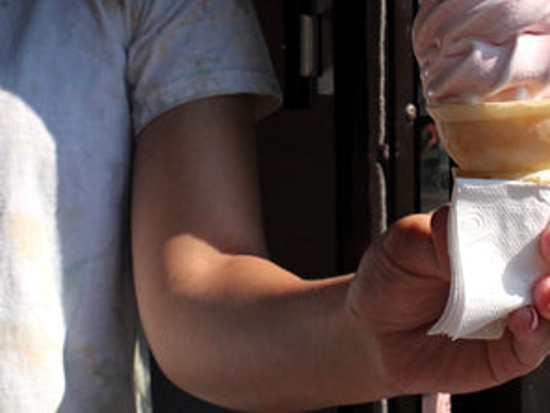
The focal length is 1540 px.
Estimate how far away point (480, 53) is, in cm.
56.9
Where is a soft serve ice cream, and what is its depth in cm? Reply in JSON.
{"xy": [502, 66], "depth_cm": 56.5}
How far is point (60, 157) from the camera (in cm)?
66.6
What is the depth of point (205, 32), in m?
0.69
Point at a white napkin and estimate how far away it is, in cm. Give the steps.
Position in the image: (495, 252)
Endpoints: (463, 337), (523, 181)
Apparent span = √((523 − 463)² + (337 − 181)²) = 167 px
Real span ≈ 5.9 cm
Distance = focal length × real span ÷ apparent span = 1540 × 5.9 ÷ 167 = 54.4 cm
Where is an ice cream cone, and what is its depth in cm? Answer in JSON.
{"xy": [515, 136], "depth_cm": 56.4}
